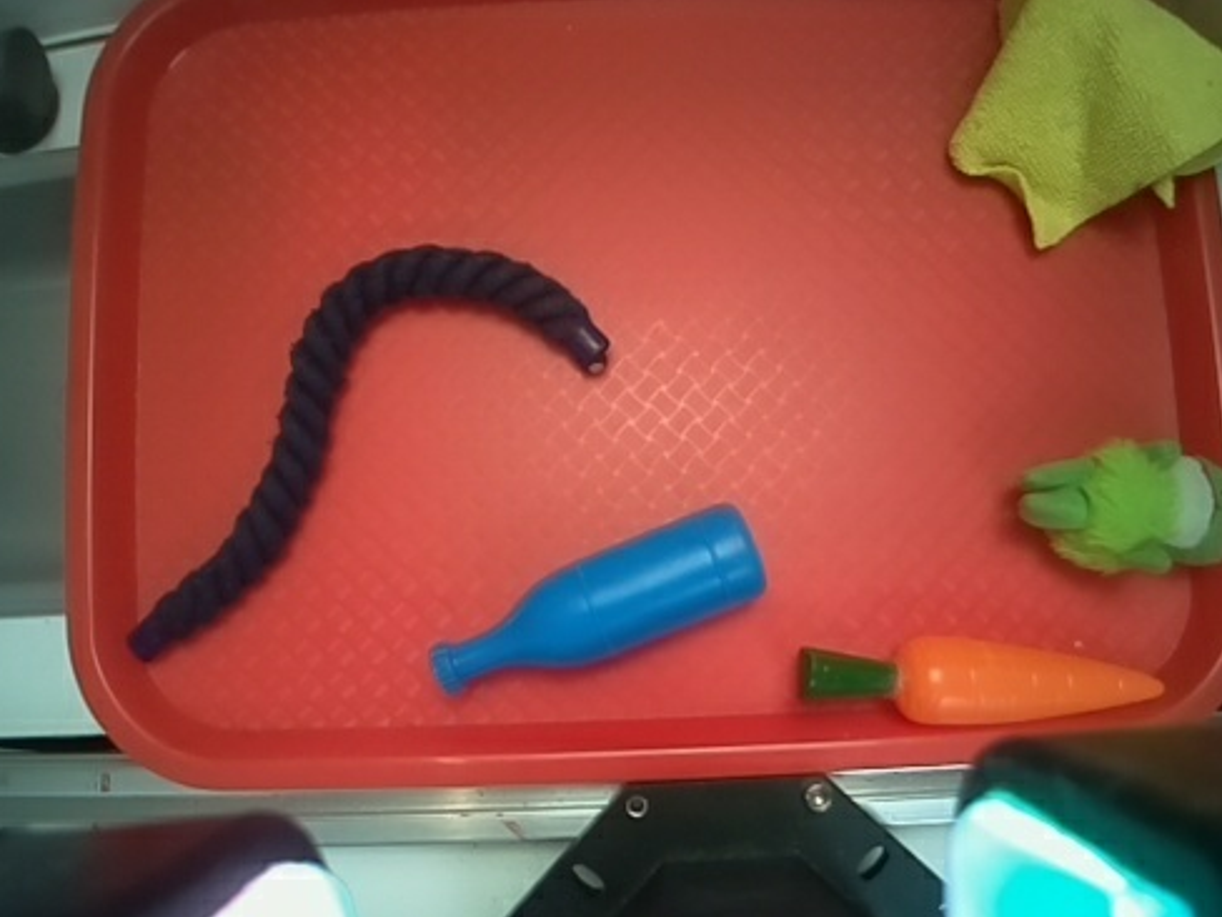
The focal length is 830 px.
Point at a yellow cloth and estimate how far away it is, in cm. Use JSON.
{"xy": [1108, 101], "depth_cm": 26.0}
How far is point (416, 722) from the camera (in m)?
0.277
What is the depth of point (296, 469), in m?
0.272
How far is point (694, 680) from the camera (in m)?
0.281
